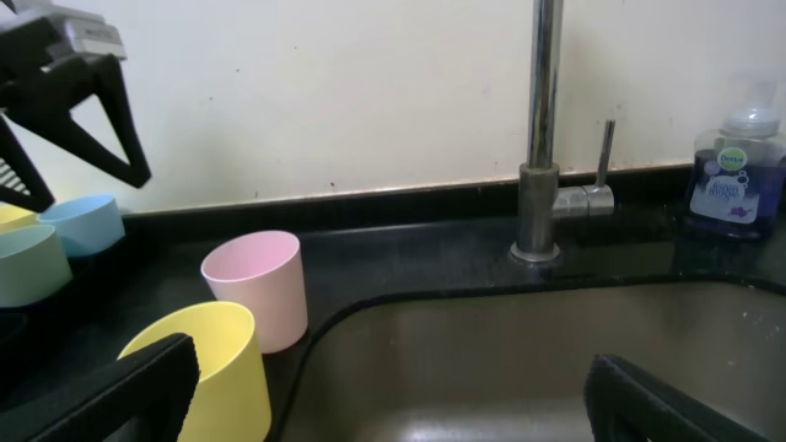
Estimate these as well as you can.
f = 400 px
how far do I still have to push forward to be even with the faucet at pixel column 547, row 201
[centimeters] 28.0cm.
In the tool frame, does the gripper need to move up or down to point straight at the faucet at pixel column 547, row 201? Down.
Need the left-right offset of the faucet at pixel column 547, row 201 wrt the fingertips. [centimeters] Right by 14.2cm.
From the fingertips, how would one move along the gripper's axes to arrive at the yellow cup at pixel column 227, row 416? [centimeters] Left by 9.1cm, down by 11.9cm, forward by 7.1cm.
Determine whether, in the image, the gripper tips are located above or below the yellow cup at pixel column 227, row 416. Above.
